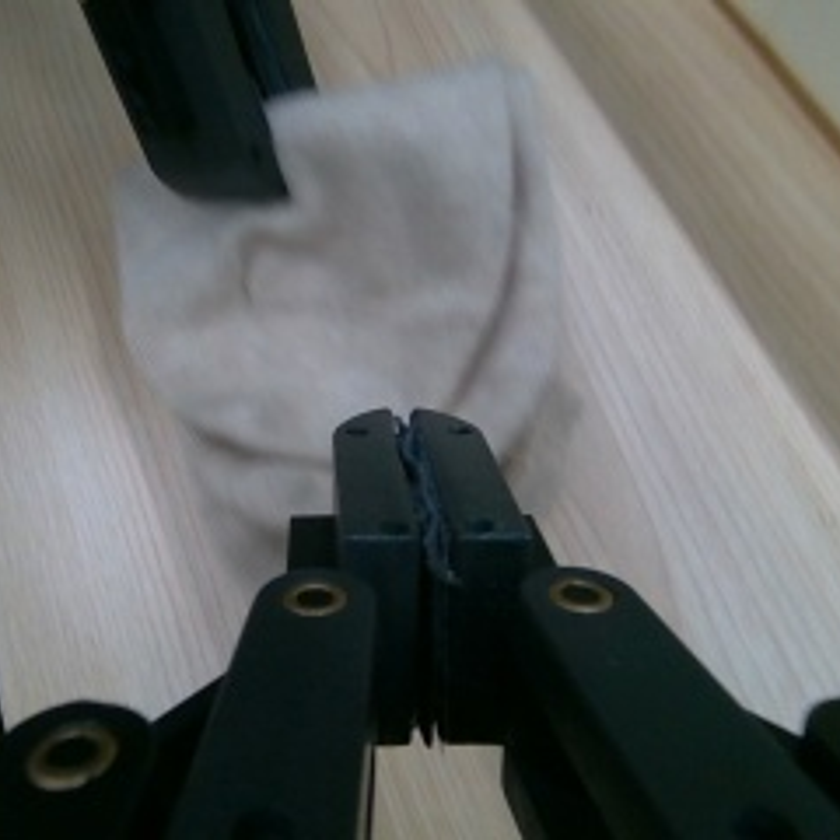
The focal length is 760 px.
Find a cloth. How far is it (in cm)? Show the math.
Position in the image: (369, 316)
Opposite edges: (146, 374), (551, 219)
Apparent size = √((551 - 146)² + (374 - 219)²) = 434 px
Real size ≈ 9.5 cm
Depth = focal length · real size / apparent size = 760 · 9.5 / 434 = 16.6 cm
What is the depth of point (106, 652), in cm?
14.7
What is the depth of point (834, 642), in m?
0.141
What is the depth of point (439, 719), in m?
0.072
